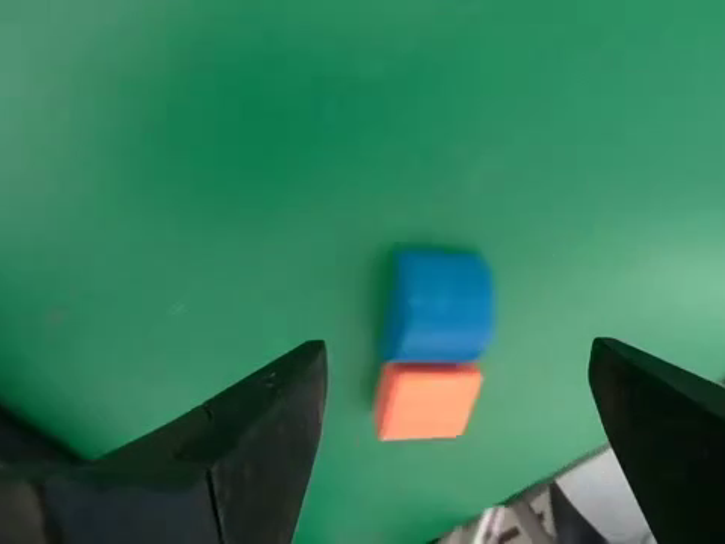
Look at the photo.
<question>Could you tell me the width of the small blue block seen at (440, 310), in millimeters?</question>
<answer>From the image, the width of the small blue block seen at (440, 310) is estimated at 34 mm.</answer>
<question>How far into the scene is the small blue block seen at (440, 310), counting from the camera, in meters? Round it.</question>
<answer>Along the camera's viewing axis, the small blue block seen at (440, 310) is 0.16 m out.</answer>
